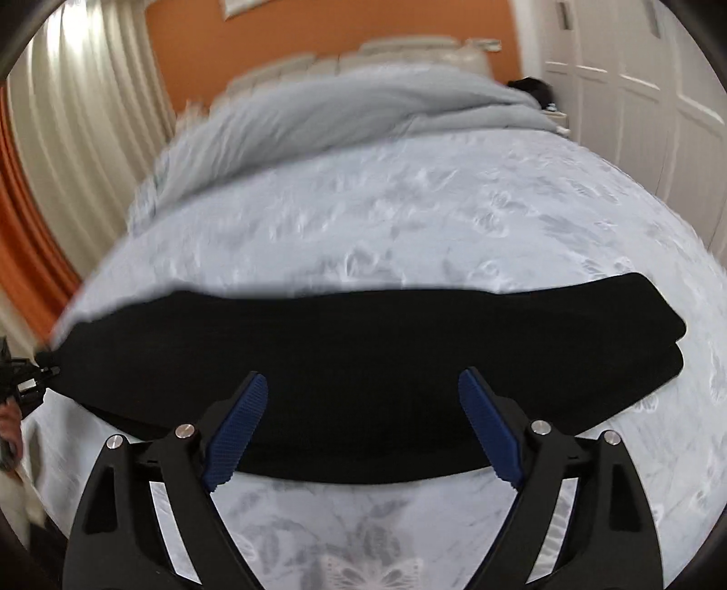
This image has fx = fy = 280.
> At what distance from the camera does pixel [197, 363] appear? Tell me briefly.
It's roughly 0.263 meters from the lens.
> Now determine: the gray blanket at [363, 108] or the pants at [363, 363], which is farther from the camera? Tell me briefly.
It's the gray blanket.
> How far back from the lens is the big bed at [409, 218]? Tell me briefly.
It's about 0.407 meters away.
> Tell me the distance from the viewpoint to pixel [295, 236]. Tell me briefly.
About 0.436 meters from the camera.
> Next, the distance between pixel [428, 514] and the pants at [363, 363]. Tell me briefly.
Somewhere around 0.136 meters.
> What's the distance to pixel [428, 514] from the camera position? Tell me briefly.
Maybe 0.141 meters.
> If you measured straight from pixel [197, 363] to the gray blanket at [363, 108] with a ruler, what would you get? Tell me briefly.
Straight line: 0.801 meters.
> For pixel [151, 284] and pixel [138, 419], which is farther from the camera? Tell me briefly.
Looks like pixel [151, 284].
